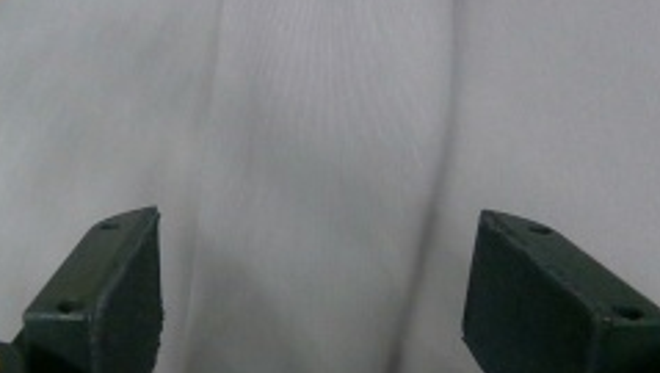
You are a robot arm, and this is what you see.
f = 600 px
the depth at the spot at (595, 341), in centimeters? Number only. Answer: 7.0
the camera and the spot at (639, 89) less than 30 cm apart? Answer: Yes
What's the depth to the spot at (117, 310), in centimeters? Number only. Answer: 7.0
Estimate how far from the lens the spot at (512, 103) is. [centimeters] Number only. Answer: 15.2
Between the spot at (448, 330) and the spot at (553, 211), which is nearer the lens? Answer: spot at (448, 330)
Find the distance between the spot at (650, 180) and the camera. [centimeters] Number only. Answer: 13.8
